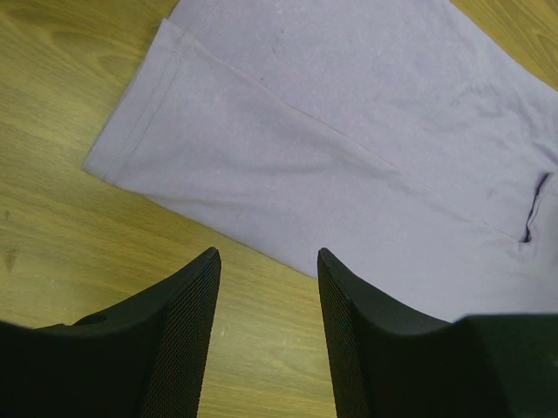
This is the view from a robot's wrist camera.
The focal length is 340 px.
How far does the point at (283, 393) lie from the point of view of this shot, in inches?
~10.8 in.
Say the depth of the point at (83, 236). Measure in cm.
~21.0 cm.
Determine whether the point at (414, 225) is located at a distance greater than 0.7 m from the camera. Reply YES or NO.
NO.
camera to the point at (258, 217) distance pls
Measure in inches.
~10.0 in.
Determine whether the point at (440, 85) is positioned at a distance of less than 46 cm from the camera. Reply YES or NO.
YES.
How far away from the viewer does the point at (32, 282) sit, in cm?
~20.2 cm.
